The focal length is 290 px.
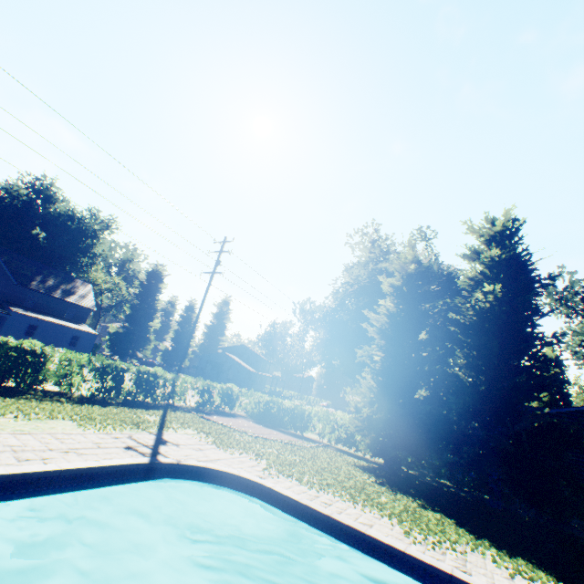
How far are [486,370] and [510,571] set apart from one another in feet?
26.8

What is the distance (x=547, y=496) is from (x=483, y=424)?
2.82 m

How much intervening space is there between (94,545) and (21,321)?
132ft

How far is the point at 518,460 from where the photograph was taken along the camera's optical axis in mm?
10820

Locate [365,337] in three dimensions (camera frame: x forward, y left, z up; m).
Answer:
(33.00, -8.30, -5.10)

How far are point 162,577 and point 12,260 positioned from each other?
163ft

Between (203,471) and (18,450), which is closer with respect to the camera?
(18,450)

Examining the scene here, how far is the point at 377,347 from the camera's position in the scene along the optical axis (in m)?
15.2

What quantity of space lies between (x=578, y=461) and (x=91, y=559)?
78.6 ft

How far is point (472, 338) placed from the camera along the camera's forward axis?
1397 centimetres

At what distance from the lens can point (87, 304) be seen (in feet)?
150

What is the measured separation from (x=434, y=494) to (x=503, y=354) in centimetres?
659

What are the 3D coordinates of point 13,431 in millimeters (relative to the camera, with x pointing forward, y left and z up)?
(7090, 6769, -3379)

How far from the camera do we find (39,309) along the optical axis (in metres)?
40.4

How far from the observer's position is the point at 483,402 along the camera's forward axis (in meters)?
12.6

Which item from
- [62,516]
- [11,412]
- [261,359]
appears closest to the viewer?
[62,516]

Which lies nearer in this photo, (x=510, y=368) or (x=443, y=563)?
(x=443, y=563)

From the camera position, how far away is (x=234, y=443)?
11.5 m

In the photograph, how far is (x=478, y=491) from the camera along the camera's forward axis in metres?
13.7

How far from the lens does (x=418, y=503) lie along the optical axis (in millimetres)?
9594

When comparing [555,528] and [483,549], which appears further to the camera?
[555,528]

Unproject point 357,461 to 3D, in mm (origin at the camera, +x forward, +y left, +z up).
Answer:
(14352, -3207, -8319)

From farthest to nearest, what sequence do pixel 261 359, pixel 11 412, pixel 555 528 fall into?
pixel 261 359 → pixel 555 528 → pixel 11 412
